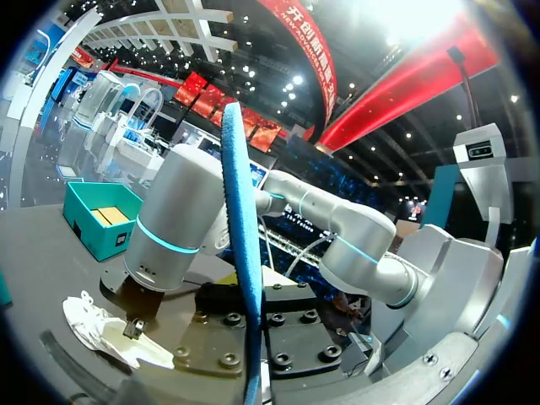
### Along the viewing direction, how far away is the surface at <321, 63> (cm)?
307.7 centimeters

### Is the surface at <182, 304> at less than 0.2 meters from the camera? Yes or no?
no

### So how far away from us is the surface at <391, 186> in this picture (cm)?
625.2 centimeters

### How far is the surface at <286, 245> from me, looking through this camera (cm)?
246.6 centimeters

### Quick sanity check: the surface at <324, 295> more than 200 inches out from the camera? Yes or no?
no

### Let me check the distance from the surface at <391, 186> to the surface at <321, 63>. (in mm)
5844 millimeters

